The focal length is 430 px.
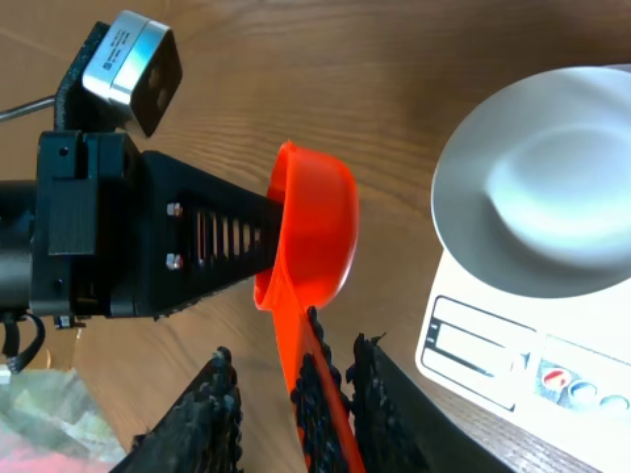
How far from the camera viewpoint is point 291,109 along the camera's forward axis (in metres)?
0.50

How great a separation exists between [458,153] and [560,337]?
0.12 metres

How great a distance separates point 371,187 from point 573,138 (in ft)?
0.57

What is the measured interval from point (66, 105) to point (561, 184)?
262mm

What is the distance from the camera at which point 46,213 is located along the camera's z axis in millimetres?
136

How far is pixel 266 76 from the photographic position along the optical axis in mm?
545

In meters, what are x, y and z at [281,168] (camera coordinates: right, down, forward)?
(-0.014, -0.027, 0.169)

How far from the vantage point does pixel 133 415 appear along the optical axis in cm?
63.1

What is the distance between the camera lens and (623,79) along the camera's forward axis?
209 mm

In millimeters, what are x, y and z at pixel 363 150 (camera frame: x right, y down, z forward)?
(45, -83, 415)

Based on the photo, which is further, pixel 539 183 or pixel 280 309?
pixel 539 183

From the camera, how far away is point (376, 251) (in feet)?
1.26

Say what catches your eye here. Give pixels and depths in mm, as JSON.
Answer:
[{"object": "red scoop", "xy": [318, 225], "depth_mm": 150}, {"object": "pale bowl", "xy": [568, 178], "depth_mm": 256}, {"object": "white scale", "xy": [483, 355], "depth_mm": 292}]

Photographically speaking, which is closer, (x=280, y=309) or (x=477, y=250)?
(x=280, y=309)

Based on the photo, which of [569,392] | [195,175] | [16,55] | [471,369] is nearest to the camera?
[195,175]

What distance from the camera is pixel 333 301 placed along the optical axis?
40.7 cm

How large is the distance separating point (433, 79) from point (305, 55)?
0.18 meters

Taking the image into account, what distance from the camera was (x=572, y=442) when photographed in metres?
0.26
